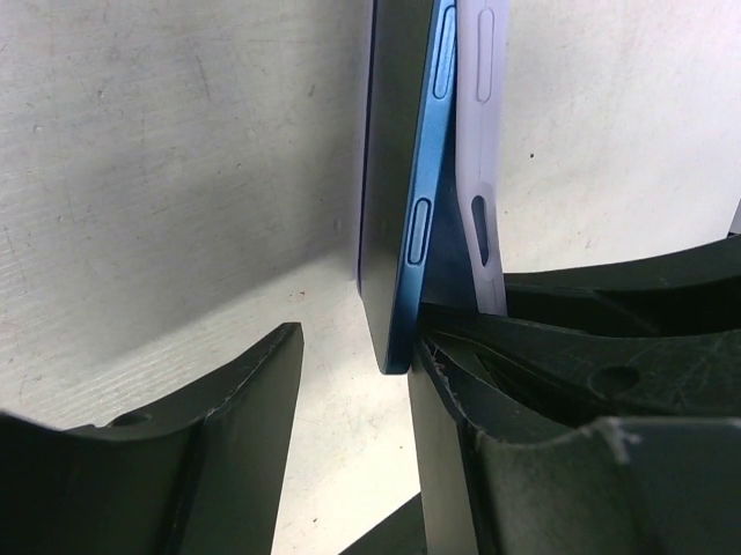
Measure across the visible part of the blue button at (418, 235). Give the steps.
Physical size ≈ 1.7 cm
Edge pixels: (415, 263), (423, 199)
Size in the image = sqrt((423 - 415)^2 + (263 - 199)^2) = 64 px
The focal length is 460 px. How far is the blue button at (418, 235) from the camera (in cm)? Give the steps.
Depth = focal length * physical size / size in the image = 460 * 1.7 / 64 = 12.2 cm
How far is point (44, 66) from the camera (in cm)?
11.0
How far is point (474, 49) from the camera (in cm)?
9.7
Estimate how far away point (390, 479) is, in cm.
28.2
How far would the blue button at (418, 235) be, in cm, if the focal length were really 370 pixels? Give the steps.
Depth = focal length * physical size / size in the image = 370 * 1.7 / 64 = 9.8 cm
